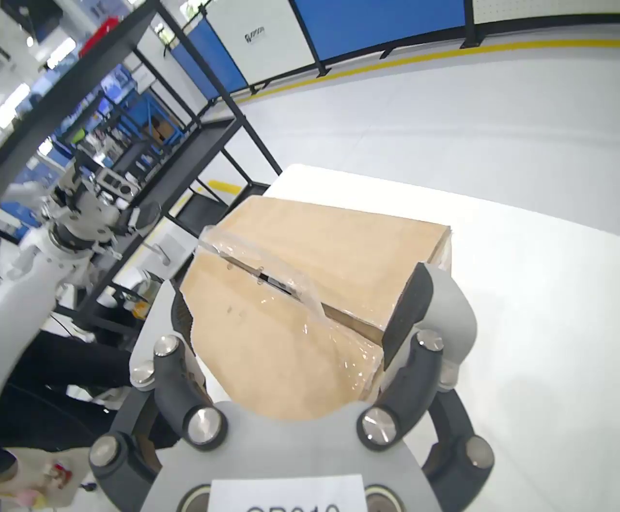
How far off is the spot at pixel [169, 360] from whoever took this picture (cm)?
7.4
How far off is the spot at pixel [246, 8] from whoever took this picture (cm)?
226.3
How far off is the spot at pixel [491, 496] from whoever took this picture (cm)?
21.4
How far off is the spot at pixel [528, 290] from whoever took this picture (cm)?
28.4
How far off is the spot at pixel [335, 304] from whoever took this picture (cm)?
20.2
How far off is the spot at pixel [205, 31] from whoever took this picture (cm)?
280.6
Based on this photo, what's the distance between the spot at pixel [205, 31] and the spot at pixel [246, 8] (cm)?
90.5
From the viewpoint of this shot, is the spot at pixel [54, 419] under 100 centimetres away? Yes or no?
Yes.
